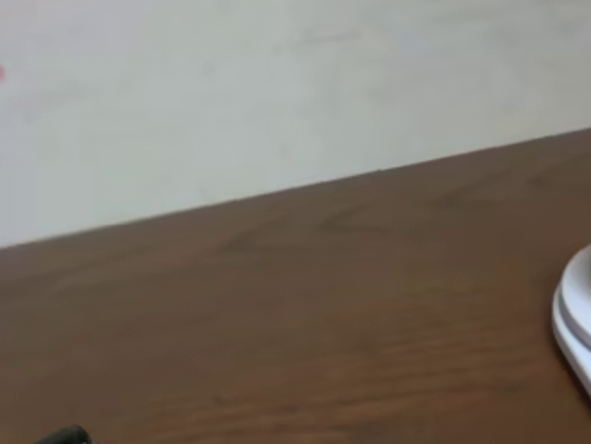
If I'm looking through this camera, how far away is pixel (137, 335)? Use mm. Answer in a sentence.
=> I'd estimate 434 mm.
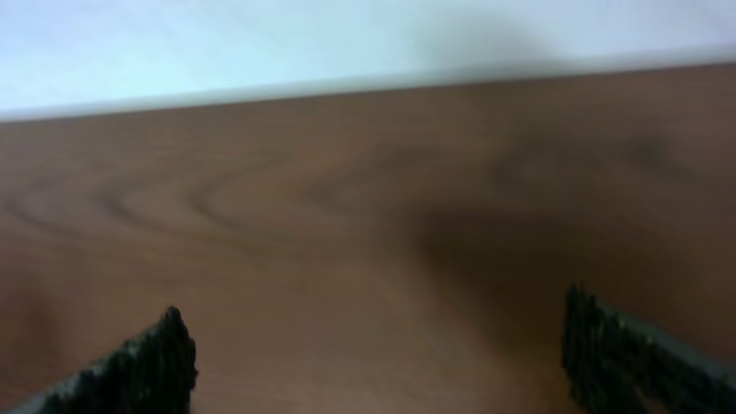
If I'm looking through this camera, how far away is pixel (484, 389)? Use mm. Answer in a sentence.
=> I'd estimate 210 mm.
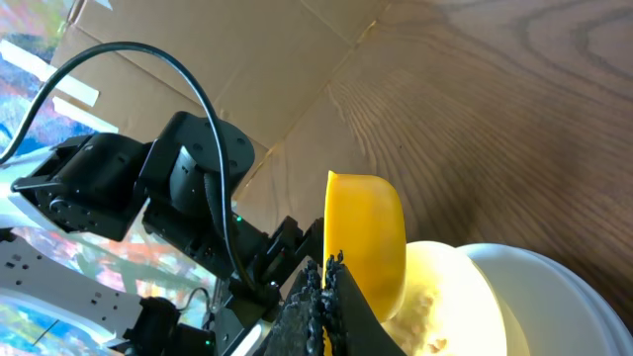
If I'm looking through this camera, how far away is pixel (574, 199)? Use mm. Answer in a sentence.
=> I'd estimate 229 mm.
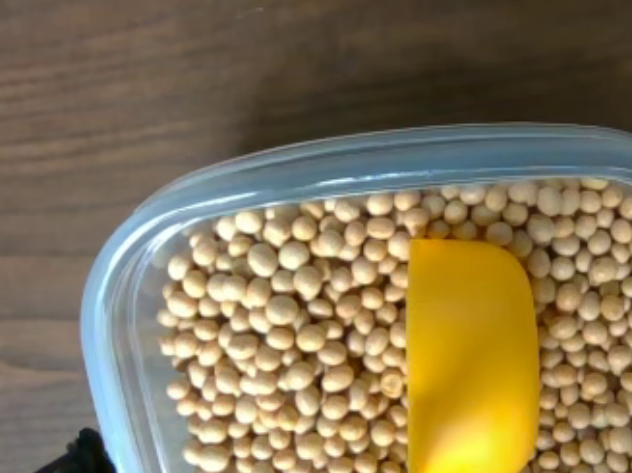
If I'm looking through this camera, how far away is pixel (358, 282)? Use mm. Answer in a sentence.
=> I'd estimate 161 mm.
